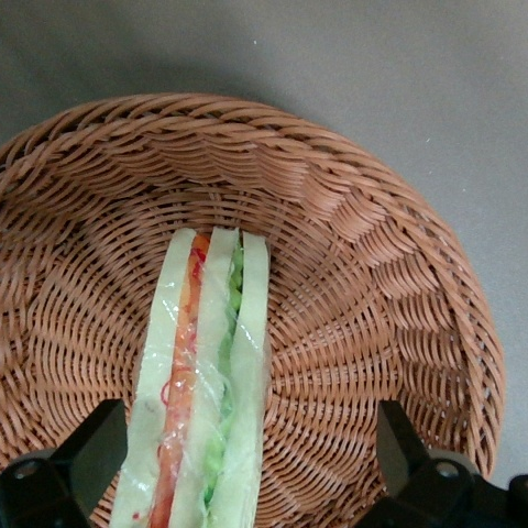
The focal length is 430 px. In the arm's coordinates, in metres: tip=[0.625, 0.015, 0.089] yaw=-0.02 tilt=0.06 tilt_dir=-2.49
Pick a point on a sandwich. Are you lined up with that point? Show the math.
Sandwich: pixel (200, 385)
Where the gripper would land: (256, 399)
Error right in the image ~ -0.021 m
Error up in the image ~ 0.007 m
Image right, in the arm's axes = (cos(yaw), sin(yaw)) = (cos(-0.02), sin(-0.02)) = (1.000, -0.020)
Image up, in the arm's axes = (-sin(yaw), cos(yaw)) = (0.020, 1.000)
Move = error right * image right + error up * image up = -0.021 * (1.000, -0.020) + 0.007 * (0.020, 1.000) = (-0.021, 0.007) m
Target = tip + move = (0.625, 0.015) + (-0.021, 0.007) = (0.604, 0.022) m
Length of the move = sqrt((-0.021)**2 + 0.007**2) = 0.022 m
Lined up (within 0.02 m)? 0.022 >= 0.02, so no
